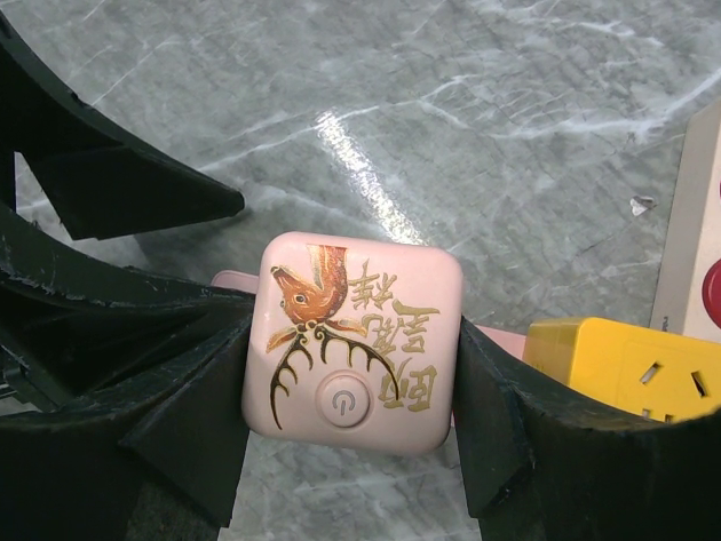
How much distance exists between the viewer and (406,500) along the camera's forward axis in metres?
0.214

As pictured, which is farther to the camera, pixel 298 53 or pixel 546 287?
pixel 298 53

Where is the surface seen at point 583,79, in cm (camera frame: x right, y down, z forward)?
(11.5, -9.9, 22.8)

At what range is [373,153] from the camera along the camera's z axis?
23.6 centimetres

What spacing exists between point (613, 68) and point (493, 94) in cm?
6.3

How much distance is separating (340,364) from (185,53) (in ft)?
0.731

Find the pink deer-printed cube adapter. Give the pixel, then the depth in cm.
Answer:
(372,285), 12.0 cm

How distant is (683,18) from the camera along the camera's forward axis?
226 mm

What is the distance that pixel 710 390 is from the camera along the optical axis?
0.127 metres

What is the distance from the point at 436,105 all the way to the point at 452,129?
0.052 ft

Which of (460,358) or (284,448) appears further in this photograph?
(284,448)

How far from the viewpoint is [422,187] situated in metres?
0.231

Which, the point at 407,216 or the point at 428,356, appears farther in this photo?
the point at 407,216

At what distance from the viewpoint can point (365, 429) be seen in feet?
0.380

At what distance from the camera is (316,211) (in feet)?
0.773

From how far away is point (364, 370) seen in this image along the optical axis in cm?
11.8

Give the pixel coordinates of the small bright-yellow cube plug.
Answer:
[618,366]

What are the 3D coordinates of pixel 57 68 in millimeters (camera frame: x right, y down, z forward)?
(-177, -119, 264)

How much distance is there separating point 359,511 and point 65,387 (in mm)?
143
